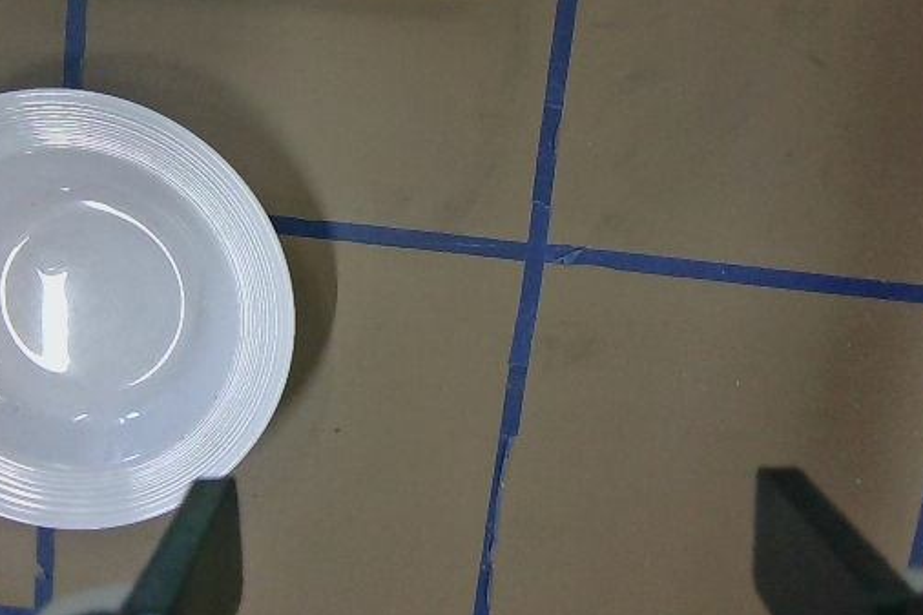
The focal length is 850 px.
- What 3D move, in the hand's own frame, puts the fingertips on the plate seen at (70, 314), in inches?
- Left: 7.8 inches / down: 1.6 inches / forward: 10.9 inches.
